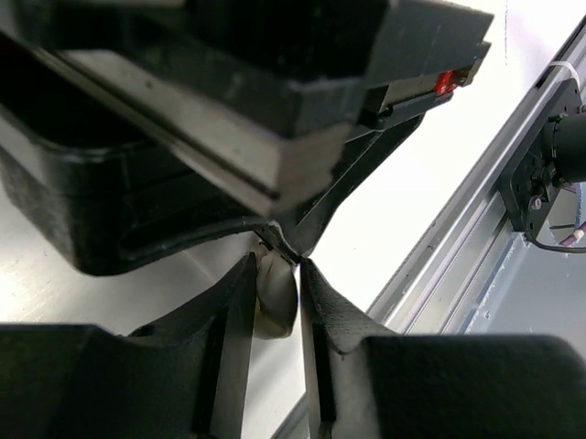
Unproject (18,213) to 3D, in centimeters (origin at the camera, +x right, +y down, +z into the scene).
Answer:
(-8.8, -0.3, 11.4)

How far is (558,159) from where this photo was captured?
0.321 meters

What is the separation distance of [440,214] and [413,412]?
242 millimetres

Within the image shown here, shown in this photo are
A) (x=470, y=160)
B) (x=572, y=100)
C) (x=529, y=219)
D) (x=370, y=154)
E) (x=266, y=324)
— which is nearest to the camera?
(x=370, y=154)

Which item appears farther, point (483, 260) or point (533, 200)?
point (533, 200)

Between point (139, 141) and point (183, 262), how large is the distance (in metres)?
0.115

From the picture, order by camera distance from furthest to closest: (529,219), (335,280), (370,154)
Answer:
(529,219)
(335,280)
(370,154)

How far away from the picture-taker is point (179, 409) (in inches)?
2.40

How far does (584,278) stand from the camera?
403 millimetres

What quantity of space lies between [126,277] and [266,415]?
0.091m

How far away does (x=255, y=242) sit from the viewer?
0.531 feet

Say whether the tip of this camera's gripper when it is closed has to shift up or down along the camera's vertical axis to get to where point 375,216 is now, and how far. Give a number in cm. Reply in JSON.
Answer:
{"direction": "up", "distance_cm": 2.1}

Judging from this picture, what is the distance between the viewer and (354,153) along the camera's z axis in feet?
0.332

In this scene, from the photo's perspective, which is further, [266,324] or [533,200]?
[533,200]

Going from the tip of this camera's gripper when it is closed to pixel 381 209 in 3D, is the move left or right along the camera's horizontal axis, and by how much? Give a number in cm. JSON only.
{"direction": "right", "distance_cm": 5.9}

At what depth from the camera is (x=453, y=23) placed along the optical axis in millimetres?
58

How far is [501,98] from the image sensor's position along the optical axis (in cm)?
30.8

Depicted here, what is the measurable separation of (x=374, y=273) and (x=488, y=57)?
0.222 m

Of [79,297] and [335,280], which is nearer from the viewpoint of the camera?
[79,297]

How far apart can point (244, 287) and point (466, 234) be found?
0.207 metres

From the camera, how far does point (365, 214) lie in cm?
20.6

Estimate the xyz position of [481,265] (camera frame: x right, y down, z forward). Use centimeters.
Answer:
(14.7, 3.4, 27.6)

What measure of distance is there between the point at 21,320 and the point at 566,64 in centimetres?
51.6

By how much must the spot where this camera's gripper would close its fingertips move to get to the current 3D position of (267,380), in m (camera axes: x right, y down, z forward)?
(-0.005, 0.056, 0.017)

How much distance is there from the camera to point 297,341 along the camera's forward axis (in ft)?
0.578

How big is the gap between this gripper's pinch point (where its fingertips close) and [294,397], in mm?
73

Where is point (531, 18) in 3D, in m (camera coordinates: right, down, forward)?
(0.235, -0.199, 0.348)
